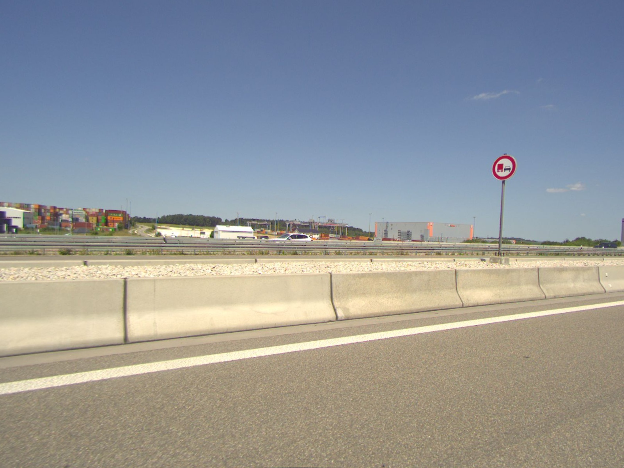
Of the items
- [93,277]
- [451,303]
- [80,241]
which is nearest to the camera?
[93,277]

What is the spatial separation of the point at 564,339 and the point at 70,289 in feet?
23.4

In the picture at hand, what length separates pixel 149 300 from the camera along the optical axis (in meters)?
5.42

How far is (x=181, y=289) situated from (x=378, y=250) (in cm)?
3010

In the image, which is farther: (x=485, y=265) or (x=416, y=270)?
(x=485, y=265)

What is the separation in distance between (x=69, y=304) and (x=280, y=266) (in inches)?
154

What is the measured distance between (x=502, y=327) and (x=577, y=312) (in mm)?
2965

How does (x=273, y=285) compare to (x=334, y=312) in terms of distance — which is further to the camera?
(x=334, y=312)

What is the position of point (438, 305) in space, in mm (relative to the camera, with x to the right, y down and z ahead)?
(2752, 1494, 8459)

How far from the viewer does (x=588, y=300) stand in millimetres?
9997

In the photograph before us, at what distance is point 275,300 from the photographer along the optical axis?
6.48 m

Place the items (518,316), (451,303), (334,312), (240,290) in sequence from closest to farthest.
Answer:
(240,290) → (334,312) → (518,316) → (451,303)

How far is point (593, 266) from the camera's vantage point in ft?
42.0

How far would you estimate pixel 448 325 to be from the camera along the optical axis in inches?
261

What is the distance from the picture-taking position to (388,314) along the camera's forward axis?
292 inches

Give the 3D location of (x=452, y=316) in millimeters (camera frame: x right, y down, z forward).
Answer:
(2651, 1508, 7337)

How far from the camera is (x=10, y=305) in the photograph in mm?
4568

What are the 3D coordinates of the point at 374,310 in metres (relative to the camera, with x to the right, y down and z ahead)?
(1.20, 1.43, 7.46)

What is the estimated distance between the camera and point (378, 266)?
9067 mm

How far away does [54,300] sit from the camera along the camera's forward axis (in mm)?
4784

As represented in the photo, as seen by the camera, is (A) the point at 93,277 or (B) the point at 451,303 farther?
(B) the point at 451,303

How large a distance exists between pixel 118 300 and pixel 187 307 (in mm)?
941

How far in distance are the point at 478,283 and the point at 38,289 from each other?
8898 millimetres
